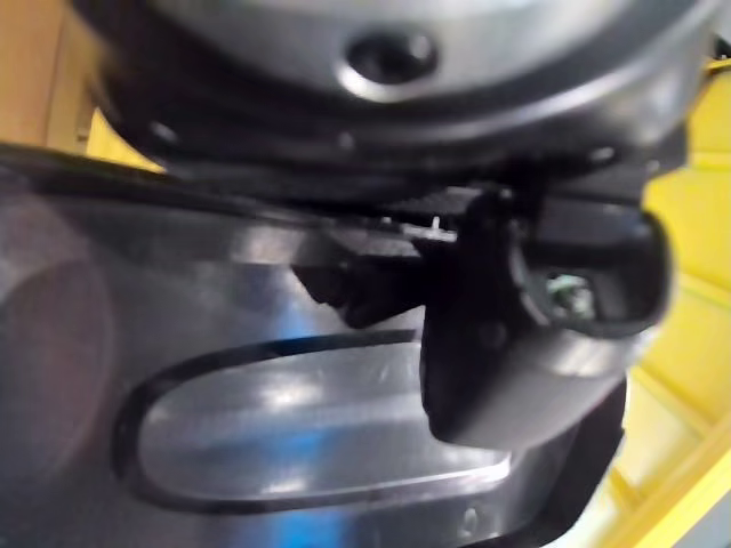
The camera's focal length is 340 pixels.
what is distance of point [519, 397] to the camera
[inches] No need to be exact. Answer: 3 inches
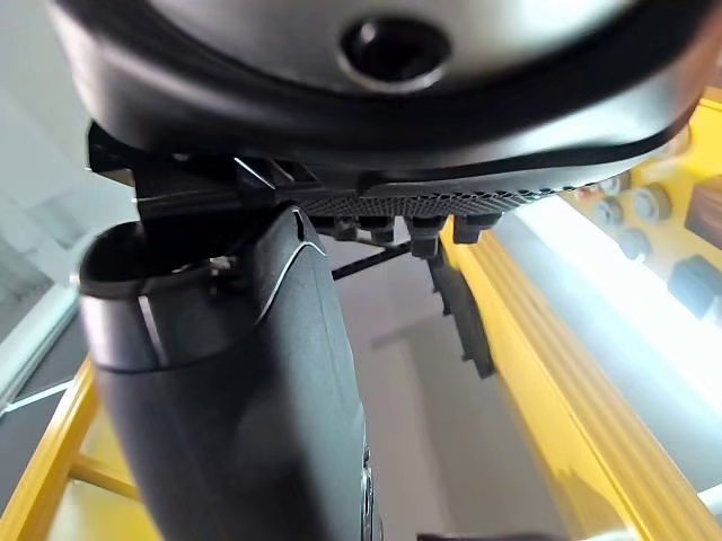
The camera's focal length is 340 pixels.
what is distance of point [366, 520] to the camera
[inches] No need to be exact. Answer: 4 inches
